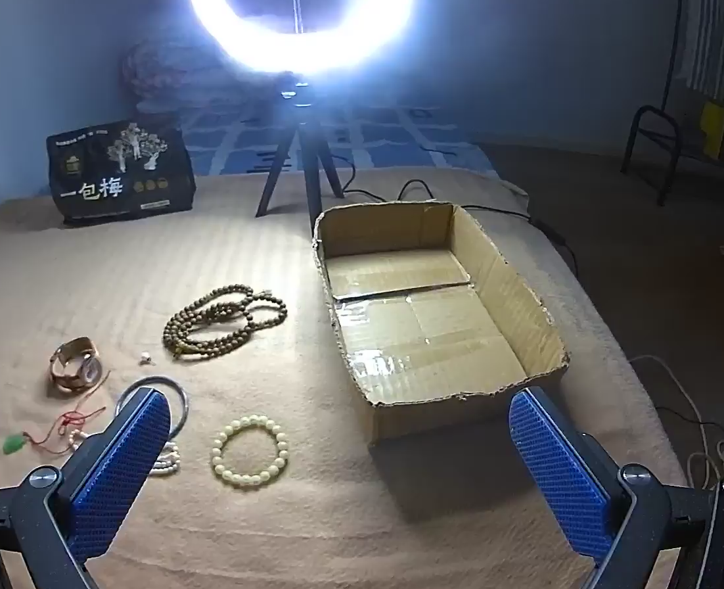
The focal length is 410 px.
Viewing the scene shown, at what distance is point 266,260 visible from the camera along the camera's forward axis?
1.516 feet

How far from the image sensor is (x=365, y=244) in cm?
45.9

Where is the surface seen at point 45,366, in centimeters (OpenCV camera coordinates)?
(-32.0, 7.9, 31.5)

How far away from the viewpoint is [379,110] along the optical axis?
1.016 meters

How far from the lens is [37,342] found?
33.6cm

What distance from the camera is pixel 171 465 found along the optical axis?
0.858 feet

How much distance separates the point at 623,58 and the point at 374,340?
1942 millimetres

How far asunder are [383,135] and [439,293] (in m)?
0.558

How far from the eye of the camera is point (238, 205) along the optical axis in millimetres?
566

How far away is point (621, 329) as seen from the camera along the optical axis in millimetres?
835

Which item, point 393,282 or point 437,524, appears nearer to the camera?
point 437,524

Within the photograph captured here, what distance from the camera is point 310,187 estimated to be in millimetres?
476

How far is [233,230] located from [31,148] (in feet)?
2.002

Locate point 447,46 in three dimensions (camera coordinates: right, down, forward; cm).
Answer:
(36.9, -102.4, 142.8)

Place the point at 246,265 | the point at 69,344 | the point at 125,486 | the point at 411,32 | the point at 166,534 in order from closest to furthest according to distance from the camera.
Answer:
the point at 125,486 < the point at 166,534 < the point at 69,344 < the point at 246,265 < the point at 411,32

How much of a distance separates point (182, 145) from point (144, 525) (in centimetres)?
48.5

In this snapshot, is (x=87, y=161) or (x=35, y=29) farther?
(x=35, y=29)

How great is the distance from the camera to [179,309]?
1.290ft

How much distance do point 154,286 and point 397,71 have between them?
145.3cm

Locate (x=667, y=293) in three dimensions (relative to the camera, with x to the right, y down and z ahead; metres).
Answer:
(0.900, 0.012, 0.937)

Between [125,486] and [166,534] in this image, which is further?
[166,534]

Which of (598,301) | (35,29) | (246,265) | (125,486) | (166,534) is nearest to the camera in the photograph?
(125,486)

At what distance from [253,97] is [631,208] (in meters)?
1.444
